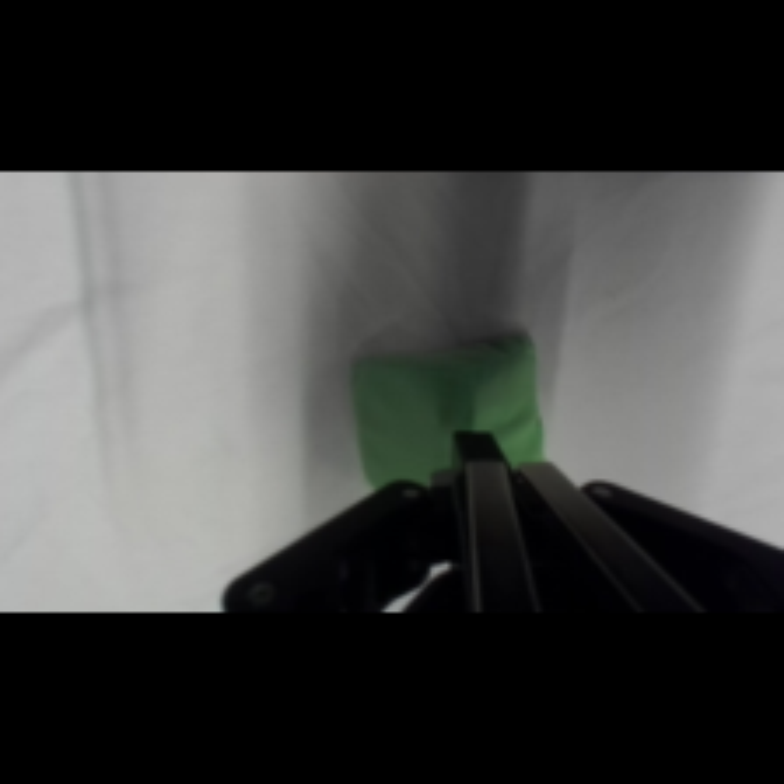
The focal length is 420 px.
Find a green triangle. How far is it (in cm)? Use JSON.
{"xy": [439, 407], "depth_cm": 19.1}
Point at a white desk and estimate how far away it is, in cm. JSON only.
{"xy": [176, 351], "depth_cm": 22.1}
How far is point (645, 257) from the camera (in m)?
0.224
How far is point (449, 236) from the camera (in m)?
0.216
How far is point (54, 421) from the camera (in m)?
0.225
